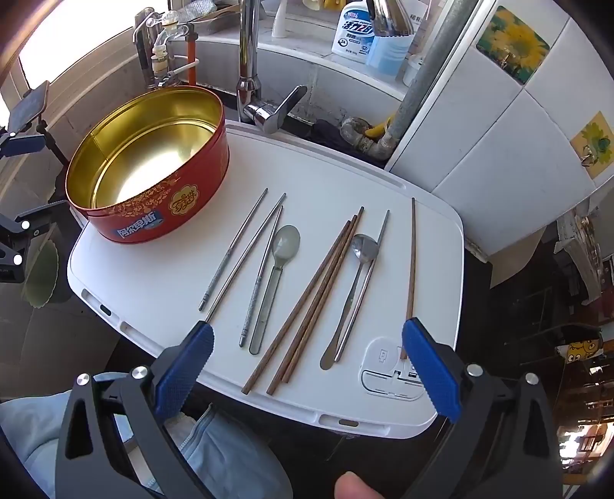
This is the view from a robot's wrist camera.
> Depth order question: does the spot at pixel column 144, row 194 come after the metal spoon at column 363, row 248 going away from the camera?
No.
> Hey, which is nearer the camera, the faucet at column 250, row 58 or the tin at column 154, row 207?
The tin.
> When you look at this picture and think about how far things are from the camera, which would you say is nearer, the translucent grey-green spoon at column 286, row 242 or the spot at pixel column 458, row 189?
The translucent grey-green spoon at column 286, row 242.
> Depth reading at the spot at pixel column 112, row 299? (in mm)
224 mm.
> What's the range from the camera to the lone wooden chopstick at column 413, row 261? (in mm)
308 mm.
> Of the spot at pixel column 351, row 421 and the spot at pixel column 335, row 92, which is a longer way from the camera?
The spot at pixel column 335, row 92.
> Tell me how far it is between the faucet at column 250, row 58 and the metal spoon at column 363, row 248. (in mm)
343 mm.
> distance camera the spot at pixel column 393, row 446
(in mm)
258 mm.
